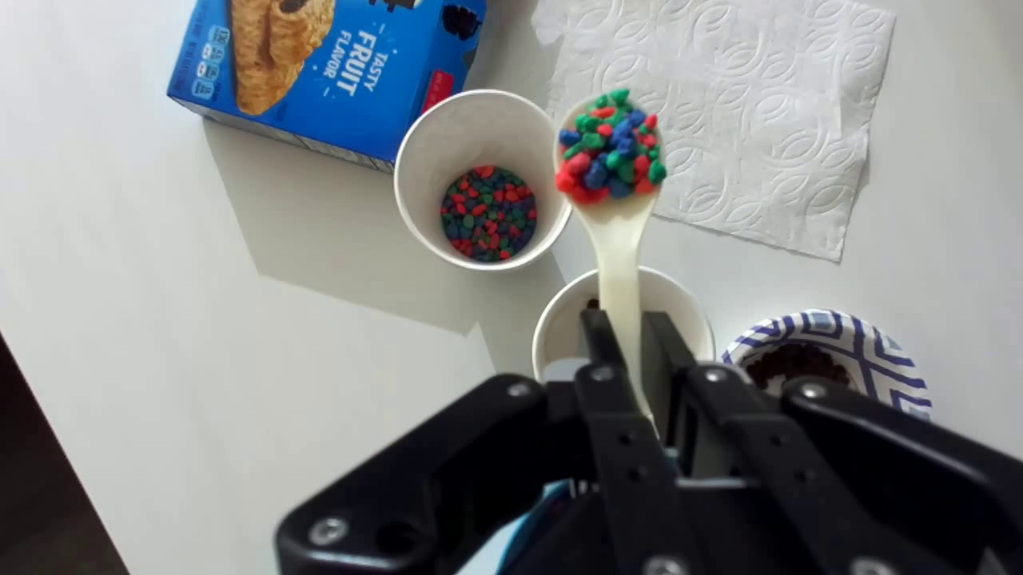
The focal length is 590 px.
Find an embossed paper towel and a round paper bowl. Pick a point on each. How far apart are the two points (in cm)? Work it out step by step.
Embossed paper towel: pixel (754, 73), depth ≈ 40.4 cm
Round paper bowl: pixel (885, 378), depth ≈ 37.8 cm
Offset in the image plane ≈ 21.9 cm
Depth offset = 40.4 - 37.8 = 2.6 cm
Total distance = √(offset in the image plane² + depth offset²) = √(21.9² + 2.6²) = 22.1 cm
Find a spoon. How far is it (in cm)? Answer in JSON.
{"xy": [616, 218], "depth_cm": 18.5}
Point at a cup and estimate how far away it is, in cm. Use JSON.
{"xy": [484, 128], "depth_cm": 32.2}
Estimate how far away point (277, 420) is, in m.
0.389
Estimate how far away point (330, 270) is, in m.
0.392
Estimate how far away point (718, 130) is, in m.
0.402
